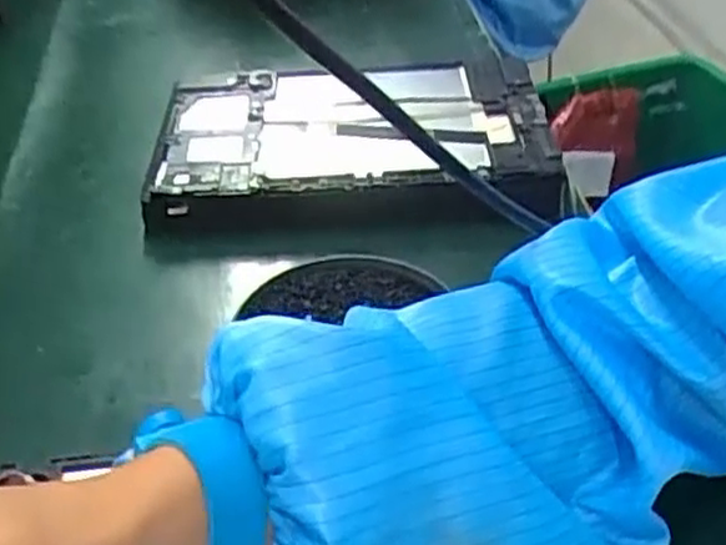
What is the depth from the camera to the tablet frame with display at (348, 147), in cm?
53.6
